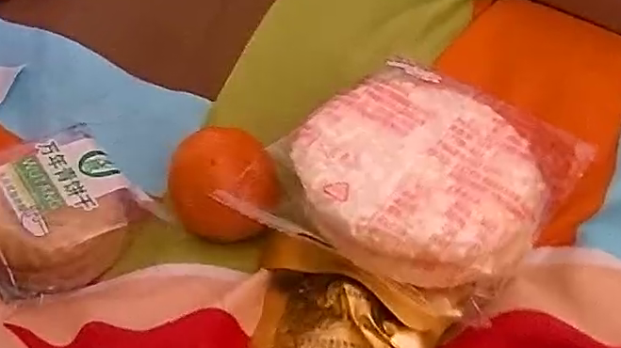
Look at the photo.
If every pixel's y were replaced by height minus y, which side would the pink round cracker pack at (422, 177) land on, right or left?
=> Right.
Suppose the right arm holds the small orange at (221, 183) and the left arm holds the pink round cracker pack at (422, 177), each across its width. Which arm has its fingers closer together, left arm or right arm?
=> Right arm.
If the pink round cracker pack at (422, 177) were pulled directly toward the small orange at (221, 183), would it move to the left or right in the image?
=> Left.
